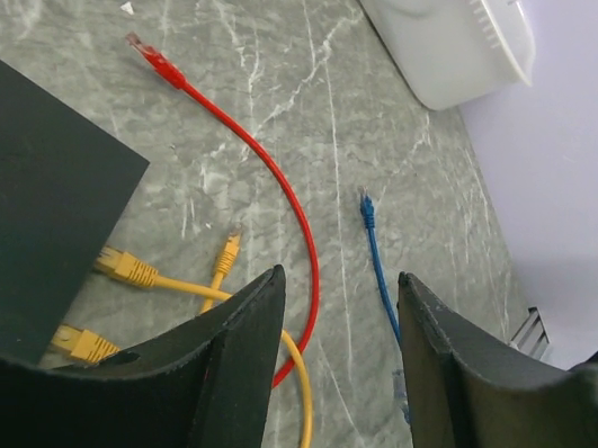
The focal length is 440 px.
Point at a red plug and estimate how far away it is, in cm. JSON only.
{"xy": [164, 68], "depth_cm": 28.3}
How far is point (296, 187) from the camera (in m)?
0.384
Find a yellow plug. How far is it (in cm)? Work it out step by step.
Location: (85, 346)
Edge pixels: (79, 359), (90, 331)
Apparent size = √((90 − 79)² + (359 − 331)²) = 30 px
Physical size ≈ 1.3 cm
Depth = focal length × physical size / apparent size = 440 × 1.3 / 30 = 19.1 cm
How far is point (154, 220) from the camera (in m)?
0.272
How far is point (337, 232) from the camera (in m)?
0.411
